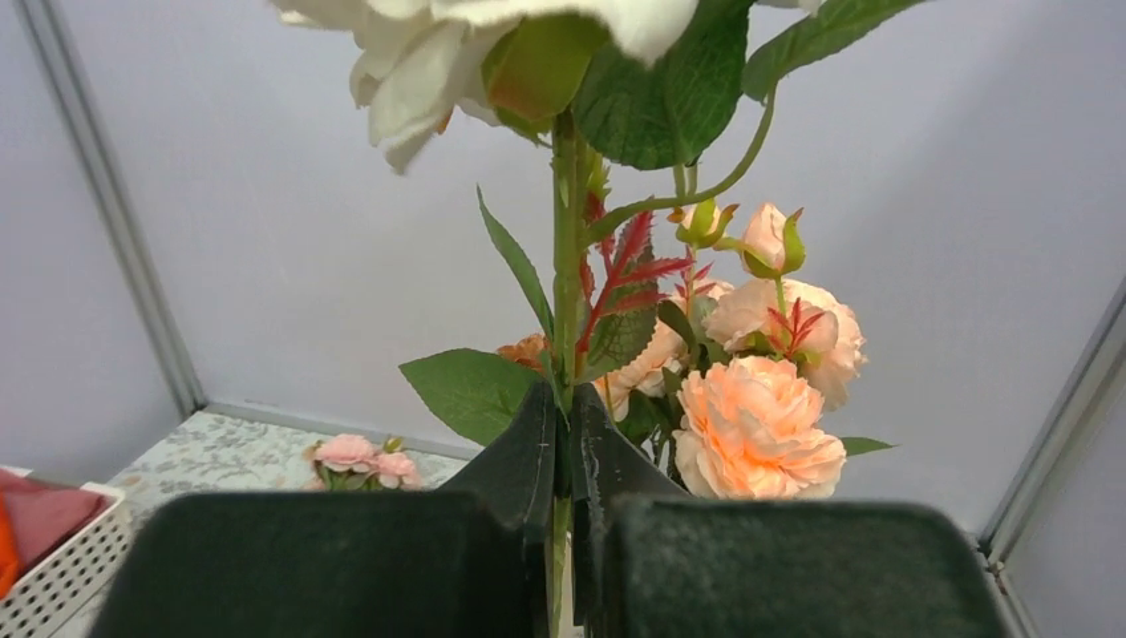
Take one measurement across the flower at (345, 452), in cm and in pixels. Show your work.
Physical size ≈ 7.5 cm
Edge pixels: (315, 451), (379, 454)
Size in the image = sqrt((379 - 315)^2 + (454 - 451)^2) = 64 px
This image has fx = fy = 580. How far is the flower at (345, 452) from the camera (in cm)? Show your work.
Distance = focal length * physical size / size in the image = 580 * 7.5 / 64 = 68.0 cm
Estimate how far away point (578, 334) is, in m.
0.13
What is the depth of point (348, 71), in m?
0.63
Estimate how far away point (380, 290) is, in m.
0.75
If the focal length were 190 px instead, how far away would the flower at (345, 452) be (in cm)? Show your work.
Distance = focal length * physical size / size in the image = 190 * 7.5 / 64 = 22.3 cm
